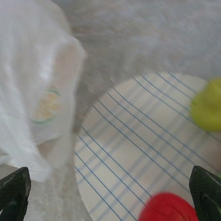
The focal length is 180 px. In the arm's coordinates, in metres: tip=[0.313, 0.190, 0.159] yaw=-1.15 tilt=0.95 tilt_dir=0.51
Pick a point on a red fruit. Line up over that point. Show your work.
Red fruit: at (167, 208)
Where the gripper would land: (124, 193)
Gap right in the image ~ 0.042 m
Gap up in the image ~ -0.017 m
Image right, in the arm's axes = (cos(yaw), sin(yaw)) = (cos(-1.15), sin(-1.15)) = (0.408, -0.913)
Image up, in the arm's axes = (-sin(yaw), cos(yaw)) = (0.913, 0.408)
Move = gap right * image right + gap up * image up = 0.042 * (0.408, -0.913) + (-0.017) * (0.913, 0.408) = (0.002, -0.045) m
Goal = tip + move = (0.313, 0.190) + (0.002, -0.045) = (0.315, 0.145) m
Distance to move = sqrt(0.002**2 + (-0.045)**2) = 0.045 m
Lined up before the move (within 0.02 m)? 0.045 >= 0.02, so no
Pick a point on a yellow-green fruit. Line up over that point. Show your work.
Yellow-green fruit: at (220, 103)
Where the gripper would land: (124, 193)
Gap right in the image ~ 0.109 m
Gap up in the image ~ 0.083 m
Image right, in the arm's axes = (cos(yaw), sin(yaw)) = (cos(-1.15), sin(-1.15)) = (0.408, -0.913)
Image up, in the arm's axes = (-sin(yaw), cos(yaw)) = (0.913, 0.408)
Move = gap right * image right + gap up * image up = 0.109 * (0.408, -0.913) + 0.083 * (0.913, 0.408) = (0.120, -0.066) m
Goal = tip + move = (0.313, 0.190) + (0.120, -0.066) = (0.433, 0.124) m
Distance to move = sqrt(0.120**2 + (-0.066)**2) = 0.137 m
Lined up before the move (within 0.02 m)? 0.137 >= 0.02, so no
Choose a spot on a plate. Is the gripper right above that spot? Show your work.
Plate: at (142, 152)
Where the gripper would land: (124, 193)
Gap right in the image ~ 0.025 m
Gap up in the image ~ 0.051 m
Image right, in the arm's axes = (cos(yaw), sin(yaw)) = (cos(-1.15), sin(-1.15)) = (0.408, -0.913)
Image up, in the arm's axes = (-sin(yaw), cos(yaw)) = (0.913, 0.408)
Move = gap right * image right + gap up * image up = 0.025 * (0.408, -0.913) + 0.051 * (0.913, 0.408) = (0.057, -0.002) m
Goal = tip + move = (0.313, 0.190) + (0.057, -0.002) = (0.370, 0.188) m
Distance to move = sqrt(0.057**2 + (-0.002)**2) = 0.057 m
Lined up (within 0.02 m)? 0.057 >= 0.02, so no
